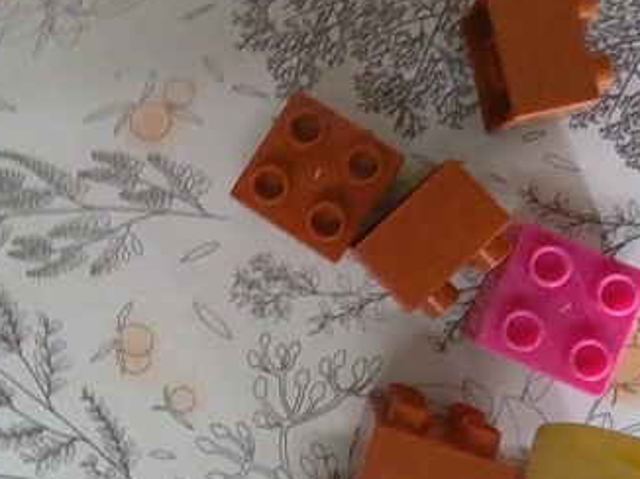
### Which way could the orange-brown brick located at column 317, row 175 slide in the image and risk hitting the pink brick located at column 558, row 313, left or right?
right

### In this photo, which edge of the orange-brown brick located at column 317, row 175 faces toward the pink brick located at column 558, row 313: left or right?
right

